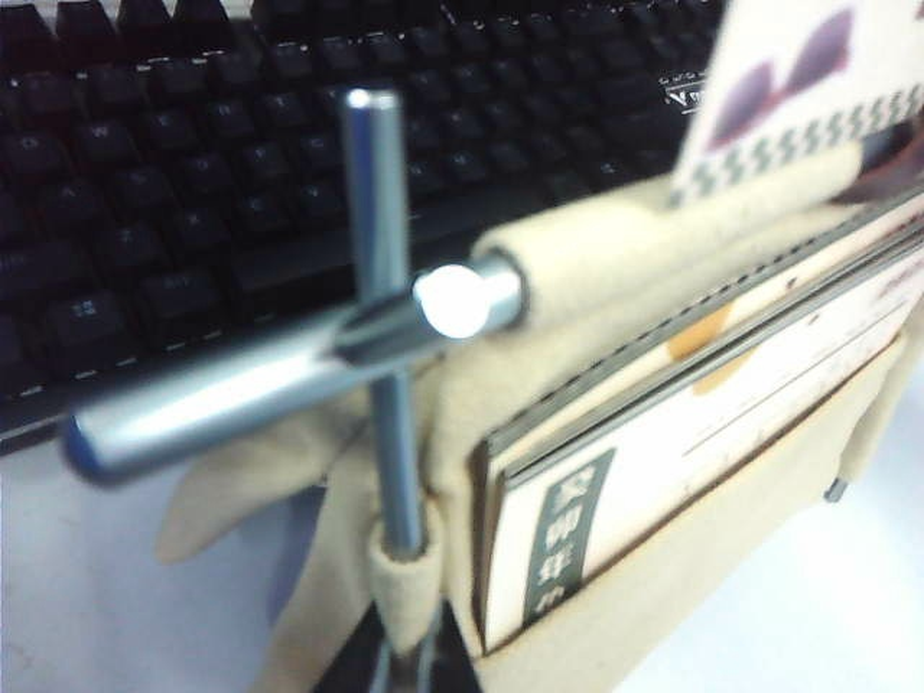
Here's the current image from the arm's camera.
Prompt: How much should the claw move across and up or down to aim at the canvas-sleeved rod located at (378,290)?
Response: left 0.0 inches; up 2.0 inches

